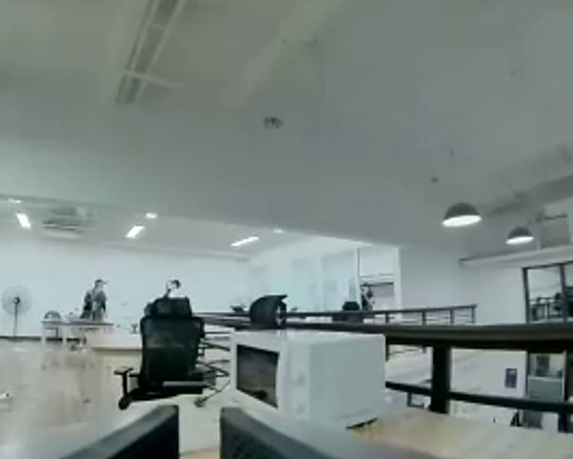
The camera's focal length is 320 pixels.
Measured from the camera, is point (x=449, y=190) farther than point (x=149, y=322)? True or false?
true
How far does point (x=390, y=158) lie from the point of view of this shot (meters)?
Looks like 4.82 metres.
Is point (x=272, y=373) nearer the camera than point (x=470, y=169), or is it the reverse?
Point (x=272, y=373) is closest.
For my depth test, please say which of point (x=259, y=274) and point (x=184, y=173) is the farther object.
Point (x=259, y=274).
